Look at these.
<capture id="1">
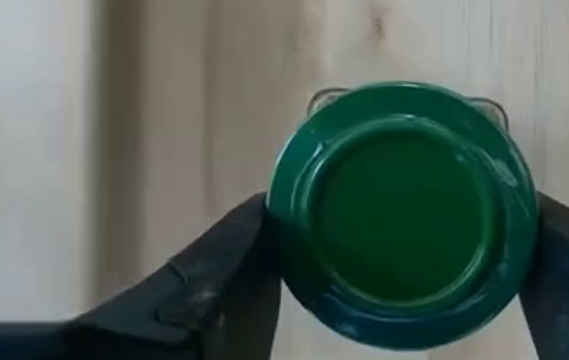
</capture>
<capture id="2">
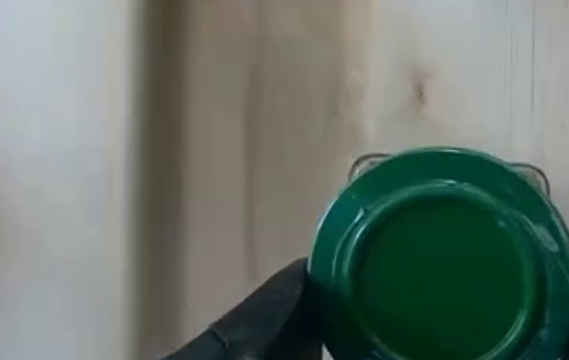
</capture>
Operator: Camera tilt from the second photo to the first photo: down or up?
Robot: Down
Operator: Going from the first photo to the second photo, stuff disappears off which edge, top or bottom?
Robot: Bottom
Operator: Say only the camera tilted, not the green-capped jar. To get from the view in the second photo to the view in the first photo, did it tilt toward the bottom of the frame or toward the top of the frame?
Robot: Toward the bottom of the frame
